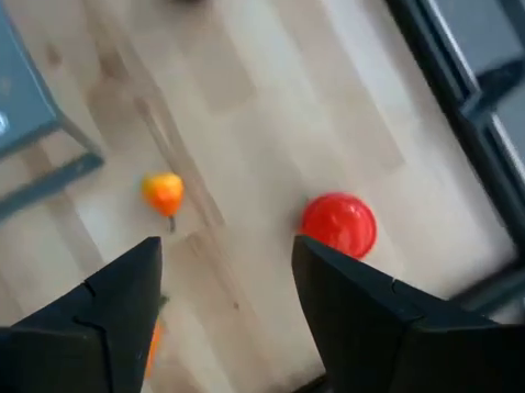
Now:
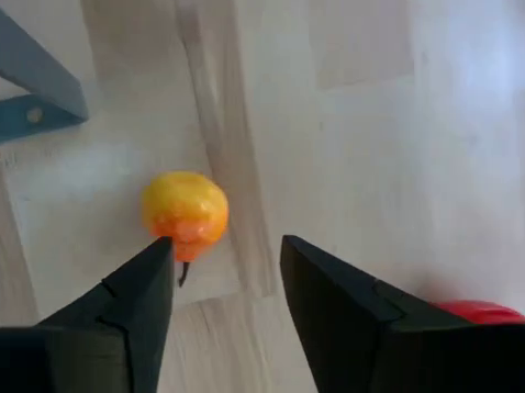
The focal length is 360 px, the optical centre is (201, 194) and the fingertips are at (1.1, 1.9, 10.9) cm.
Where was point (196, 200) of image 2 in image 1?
[165, 182]
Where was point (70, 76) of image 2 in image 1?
[93, 144]
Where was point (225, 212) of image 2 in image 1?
[182, 184]
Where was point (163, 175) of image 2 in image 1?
[147, 175]
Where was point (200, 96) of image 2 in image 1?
[156, 136]
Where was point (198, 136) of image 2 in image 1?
[160, 155]
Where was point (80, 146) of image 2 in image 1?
[105, 176]
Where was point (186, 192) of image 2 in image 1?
[159, 179]
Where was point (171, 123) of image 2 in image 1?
[146, 153]
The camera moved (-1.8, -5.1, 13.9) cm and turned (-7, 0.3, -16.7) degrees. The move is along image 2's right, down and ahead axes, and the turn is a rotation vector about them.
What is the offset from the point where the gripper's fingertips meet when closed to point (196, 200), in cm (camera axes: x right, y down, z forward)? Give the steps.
Same point in image 1: (165, 182)
Lens distortion: small
With the camera's turn undone = (165, 182) rotated by (7, -0.3, 16.7) degrees = (174, 128)
Parallax in y = 128 - 200 = -72 px
Pixels from centre = 128 - 194 = -66 px
Depth = (focal length * move down - pixels from centre * move ahead) / parallax = (360 * (-5.1) - (-66) * 13.9) / (-72) = (-1836 - (-917.4)) / (-72) = -918.6 / (-72) = 12.8 cm
Right of the camera = (x - centre x) * depth / focal length = (196 - 201) * 12.8 / 360 = -0.2 cm
Down from the camera = (y - centre y) * depth / focal length = (200 - 194) * 12.8 / 360 = 0.2 cm
From the fingertips = (right, down, depth) - fingertips = (-0.2, 0.2, 12.8) - (1.1, 1.9, 10.9) = (-1.3, -1.7, 1.9) cm
Would closing now pinch that exact spot? no
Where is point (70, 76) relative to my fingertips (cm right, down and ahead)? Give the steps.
Same point in image 1: (93, 144)
Lens distortion: small
With the camera's turn undone = (93, 144) rotated by (7, -0.3, 16.7) degrees = (114, 68)
Parallax in x = 114 - 70 = 44 px
Pixels from centre = 114 - 201 = -87 px
Depth = (focal length * move right - pixels from centre * move ahead) / parallax = (360 * (-1.8) - (-87) * 13.9) / 44 = (-648 - (-1209.3)) / 44 = 561.3 / 44 = 12.8 cm
Right of the camera = (x - centre x) * depth / focal length = (70 - 201) * 12.8 / 360 = -4.7 cm
Down from the camera = (y - centre y) * depth / focal length = (76 - 194) * 12.8 / 360 = -4.2 cm
From the fingertips = (right, down, depth) - fingertips = (-4.7, -4.2, 12.8) - (1.1, 1.9, 10.9) = (-5.8, -6.1, 1.9) cm
Would closing now pinch that exact spot? no
